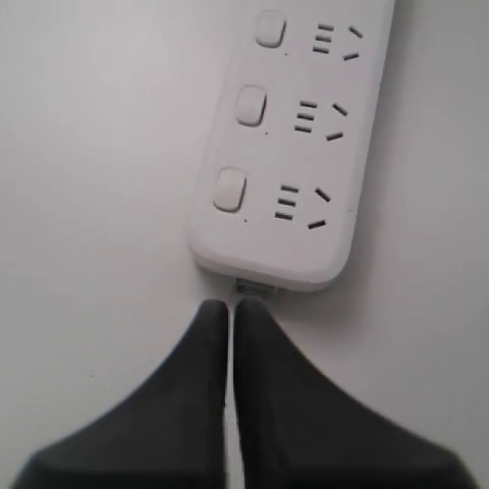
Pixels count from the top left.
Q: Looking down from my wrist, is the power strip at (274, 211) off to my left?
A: No
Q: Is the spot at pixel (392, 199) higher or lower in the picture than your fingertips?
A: Higher
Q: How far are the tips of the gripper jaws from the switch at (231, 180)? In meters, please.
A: 0.104
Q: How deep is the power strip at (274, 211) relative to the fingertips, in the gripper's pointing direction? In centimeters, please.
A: 9.4
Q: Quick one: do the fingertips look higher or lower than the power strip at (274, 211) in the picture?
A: Lower
